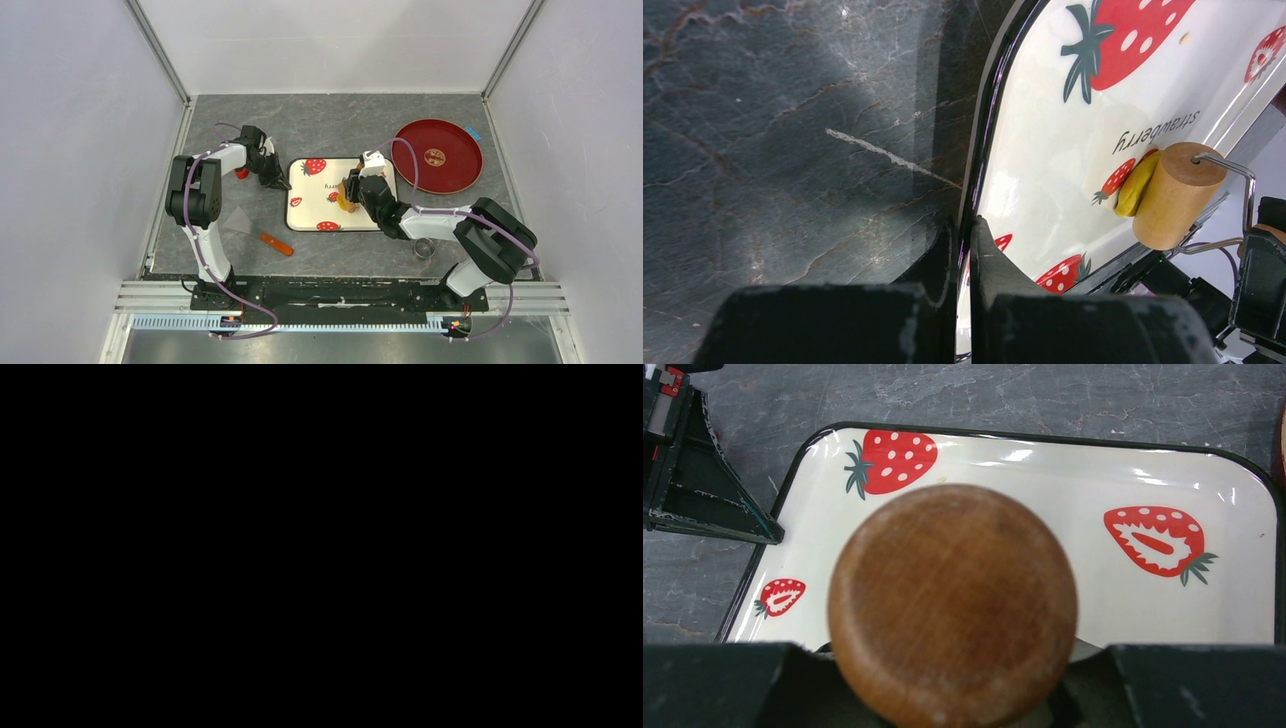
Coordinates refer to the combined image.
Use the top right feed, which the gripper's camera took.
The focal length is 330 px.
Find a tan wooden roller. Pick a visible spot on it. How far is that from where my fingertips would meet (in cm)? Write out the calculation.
Where the fingertips would meet: pixel (965, 224), depth: about 14.9 cm
Tan wooden roller: pixel (1175, 197), depth: about 23.0 cm
Ahead = object depth - fingertip depth = 23.0 - 14.9 = 8.1 cm
Right of the fingertips: about 14.6 cm
Down from the fingertips: about -0.9 cm
Straight-line distance = sqrt(ahead^2 + right^2 + down^2) = sqrt(8.1^2 + 14.6^2 + (-0.9)^2) = 16.7 cm
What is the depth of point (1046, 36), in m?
0.11
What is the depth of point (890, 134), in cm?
10.5
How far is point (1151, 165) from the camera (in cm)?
24.5
